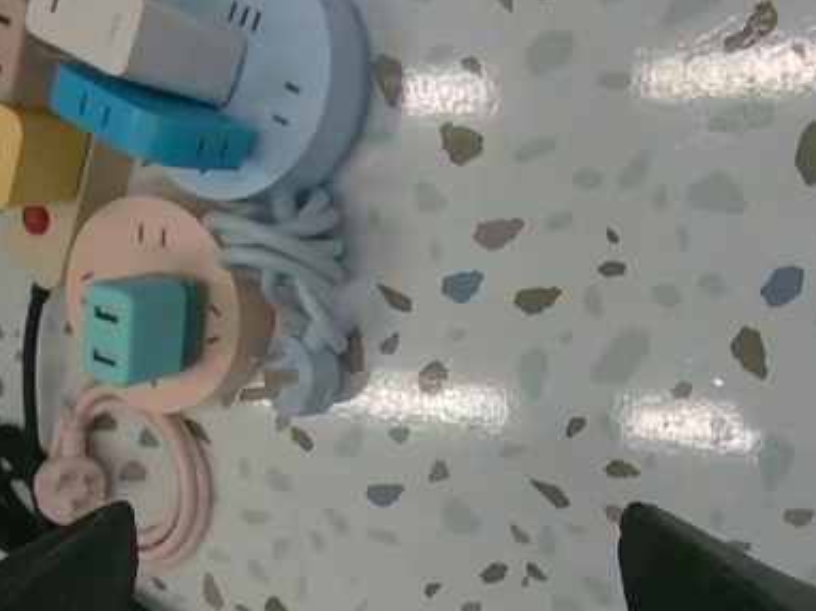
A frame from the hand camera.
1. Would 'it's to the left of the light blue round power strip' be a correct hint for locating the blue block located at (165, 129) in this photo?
yes
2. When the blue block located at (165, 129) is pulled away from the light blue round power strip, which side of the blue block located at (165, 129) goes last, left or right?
right
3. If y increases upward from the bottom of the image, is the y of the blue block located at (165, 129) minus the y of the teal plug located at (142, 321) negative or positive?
positive
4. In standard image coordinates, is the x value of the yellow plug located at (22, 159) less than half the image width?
yes
